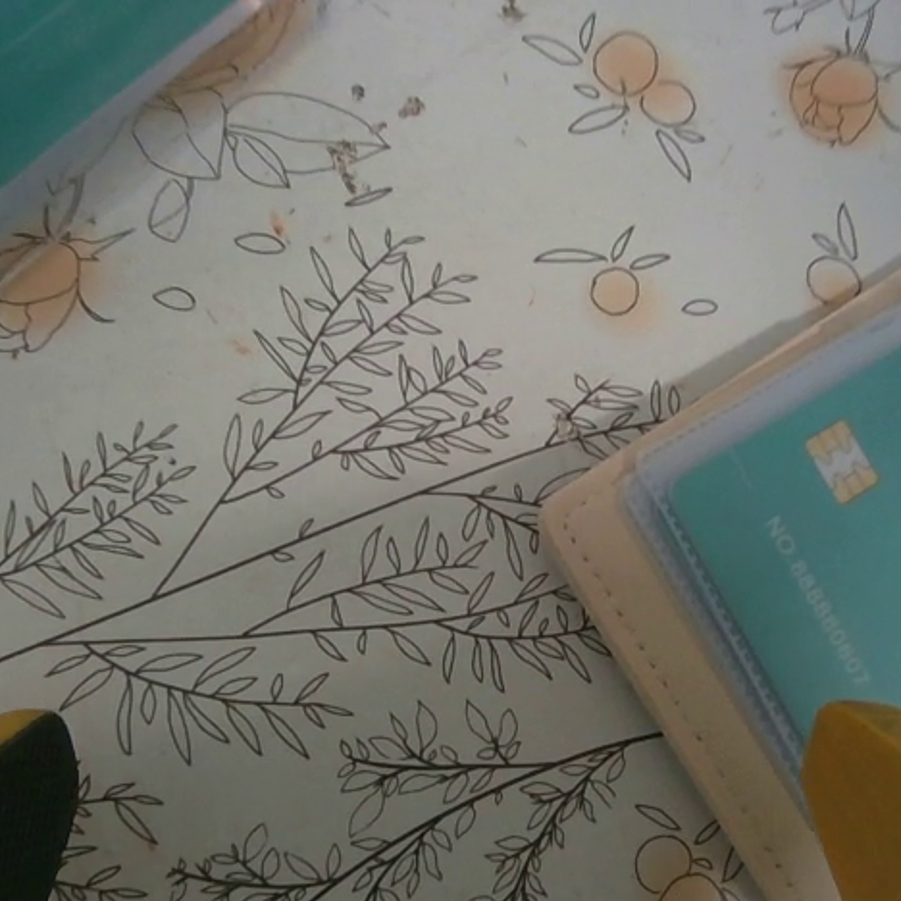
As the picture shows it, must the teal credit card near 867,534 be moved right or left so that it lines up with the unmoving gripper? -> Left.
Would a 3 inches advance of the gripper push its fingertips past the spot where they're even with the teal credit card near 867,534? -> Yes.
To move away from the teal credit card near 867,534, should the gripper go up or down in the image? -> Down.
